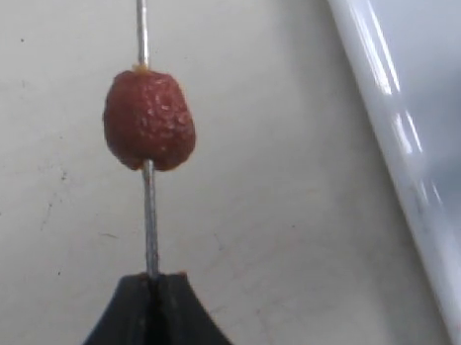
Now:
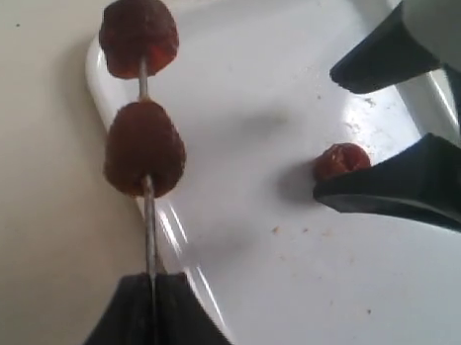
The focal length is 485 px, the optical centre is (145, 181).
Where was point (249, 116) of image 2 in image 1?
out of view
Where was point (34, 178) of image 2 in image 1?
[214, 5]
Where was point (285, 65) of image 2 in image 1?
out of view
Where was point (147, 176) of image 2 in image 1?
moved
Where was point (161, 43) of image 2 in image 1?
moved
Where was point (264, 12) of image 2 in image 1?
out of view
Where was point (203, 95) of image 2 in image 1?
out of view
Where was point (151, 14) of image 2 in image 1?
moved
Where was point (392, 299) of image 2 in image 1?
out of view
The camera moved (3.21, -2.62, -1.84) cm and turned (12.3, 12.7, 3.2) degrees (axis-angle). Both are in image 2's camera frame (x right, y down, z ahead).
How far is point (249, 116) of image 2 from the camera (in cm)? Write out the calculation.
Same point in image 1: out of view, so can't triangulate
Depth by eye ~ 26.6 cm
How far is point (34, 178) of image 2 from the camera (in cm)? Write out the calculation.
Same point in image 1: (214, 5)
Lens distortion: small
Without the rotation = (214, 5) rotated by (-12.3, -12.7, -3.2) degrees = (98, 116)
Shift in x = 98 - 34 = 64 px
Pixels from centre = 98 - 145 = -47 px
Depth = (focal length * move right - pixels from centre * move ahead) / shift = (485 * 3.21 - (-47) * (-1.84)) / 64 = (1556.85 - 86.48) / 64 = 1470.37 / 64 = 23.0 cm
